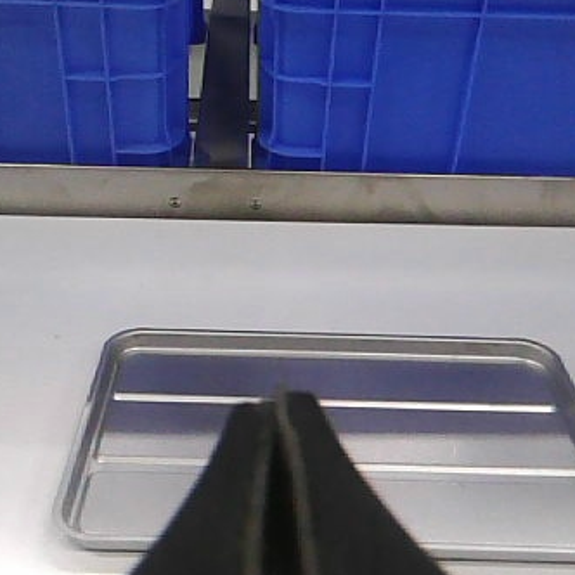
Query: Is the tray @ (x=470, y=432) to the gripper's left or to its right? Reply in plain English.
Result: Should be right.
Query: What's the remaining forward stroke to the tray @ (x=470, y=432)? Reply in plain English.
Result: 24.5 cm more.
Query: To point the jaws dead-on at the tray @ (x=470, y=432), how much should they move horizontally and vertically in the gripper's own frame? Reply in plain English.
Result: You'd move 9.4 cm to the right and 15.9 cm down.
